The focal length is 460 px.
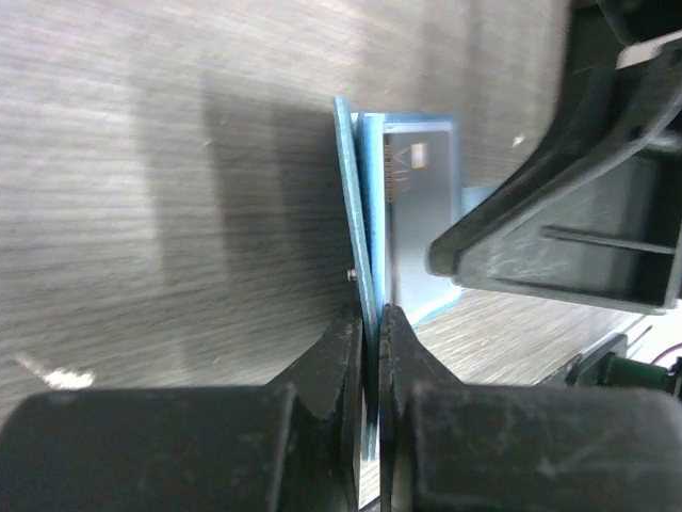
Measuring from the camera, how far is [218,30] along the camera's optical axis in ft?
0.482

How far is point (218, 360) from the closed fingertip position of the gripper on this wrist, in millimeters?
54

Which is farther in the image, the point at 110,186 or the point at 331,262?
the point at 331,262

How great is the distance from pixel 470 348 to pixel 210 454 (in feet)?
0.898

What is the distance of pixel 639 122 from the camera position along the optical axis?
0.155m

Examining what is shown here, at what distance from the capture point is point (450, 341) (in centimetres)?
26.6

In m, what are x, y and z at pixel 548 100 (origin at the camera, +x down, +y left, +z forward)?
(-0.115, -0.154, 0.329)

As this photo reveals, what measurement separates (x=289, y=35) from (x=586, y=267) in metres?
0.138

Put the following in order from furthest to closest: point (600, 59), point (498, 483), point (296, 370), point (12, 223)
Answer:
point (600, 59), point (12, 223), point (296, 370), point (498, 483)

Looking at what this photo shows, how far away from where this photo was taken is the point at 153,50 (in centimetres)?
13.4

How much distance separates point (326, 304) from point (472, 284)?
6.2cm

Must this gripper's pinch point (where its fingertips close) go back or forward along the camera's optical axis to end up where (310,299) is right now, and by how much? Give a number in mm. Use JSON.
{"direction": "forward", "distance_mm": 37}

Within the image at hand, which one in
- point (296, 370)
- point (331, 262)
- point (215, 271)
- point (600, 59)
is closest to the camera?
point (296, 370)

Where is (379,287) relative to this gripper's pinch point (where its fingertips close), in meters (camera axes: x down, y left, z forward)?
(-0.010, -0.002, -0.026)

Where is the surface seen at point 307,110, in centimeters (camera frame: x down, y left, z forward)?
(-5.5, 1.2, 17.5)

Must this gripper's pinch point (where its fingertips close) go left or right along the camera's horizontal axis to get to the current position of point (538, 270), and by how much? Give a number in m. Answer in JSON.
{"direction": "right", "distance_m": 0.064}

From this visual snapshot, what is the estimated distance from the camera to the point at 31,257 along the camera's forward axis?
119 mm

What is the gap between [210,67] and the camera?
0.146m

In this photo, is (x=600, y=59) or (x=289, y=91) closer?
(x=289, y=91)

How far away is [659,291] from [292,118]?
5.87 inches

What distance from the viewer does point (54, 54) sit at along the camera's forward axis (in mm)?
118

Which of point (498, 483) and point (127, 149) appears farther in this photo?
point (127, 149)

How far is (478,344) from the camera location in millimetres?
293

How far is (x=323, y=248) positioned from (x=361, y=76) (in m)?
0.074

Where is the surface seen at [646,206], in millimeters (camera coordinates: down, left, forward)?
(-19, -117, 166)

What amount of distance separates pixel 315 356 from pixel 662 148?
0.146 meters

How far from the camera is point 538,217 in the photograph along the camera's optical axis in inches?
6.36
